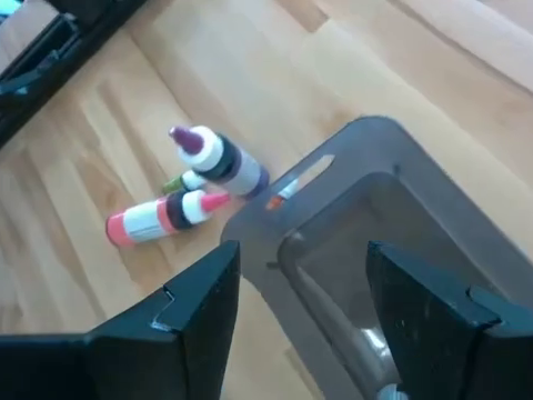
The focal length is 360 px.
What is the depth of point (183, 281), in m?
0.08
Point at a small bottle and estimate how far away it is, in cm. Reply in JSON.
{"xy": [166, 216], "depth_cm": 31.7}
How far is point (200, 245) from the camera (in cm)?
33.0
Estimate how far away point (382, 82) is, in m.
0.31
